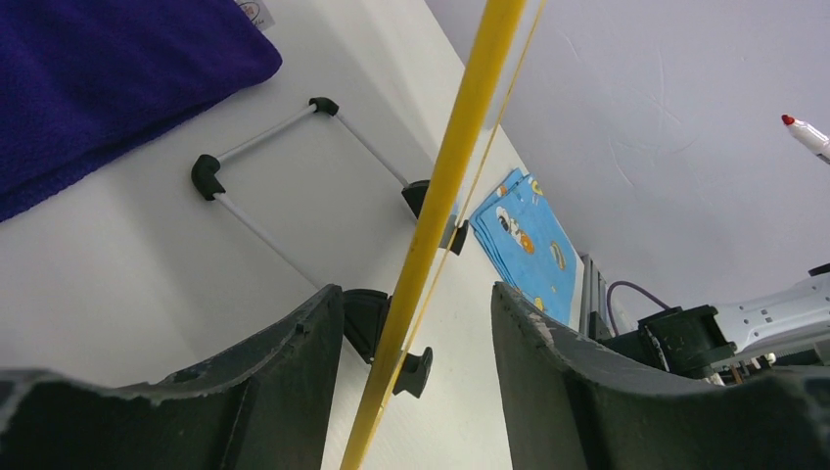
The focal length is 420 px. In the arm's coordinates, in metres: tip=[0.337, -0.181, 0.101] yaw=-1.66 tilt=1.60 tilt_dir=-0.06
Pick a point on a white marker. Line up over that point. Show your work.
White marker: at (805, 132)
Spot straight below the gripper: (267, 371)
Error right in the image: about 0.133 m
Error up in the image: about 0.091 m
Image right, in the arm's axes = (cos(yaw), sin(yaw)) = (cos(-1.66), sin(-1.66)) = (-0.089, -0.996)
Image up, in the arm's axes = (-sin(yaw), cos(yaw)) = (0.996, -0.089)
Move = error right * image right + error up * image up = 0.133 * (-0.089, -0.996) + 0.091 * (0.996, -0.089) = (0.079, -0.141) m
Target = tip + move = (0.337, -0.181) + (0.079, -0.141) = (0.416, -0.322) m
Distance to move = sqrt(0.079^2 + (-0.141)^2) = 0.162 m
Lined up before moving (within 0.02 m)? 0.162 >= 0.02, so no
